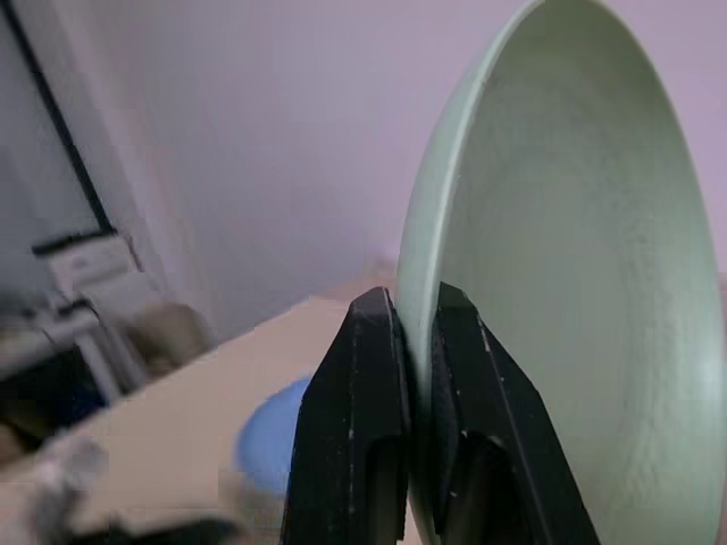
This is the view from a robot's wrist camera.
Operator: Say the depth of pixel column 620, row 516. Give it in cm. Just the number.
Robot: 15.6
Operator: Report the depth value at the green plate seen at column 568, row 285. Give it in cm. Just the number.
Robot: 15.8
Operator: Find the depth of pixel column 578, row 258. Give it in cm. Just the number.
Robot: 16.2
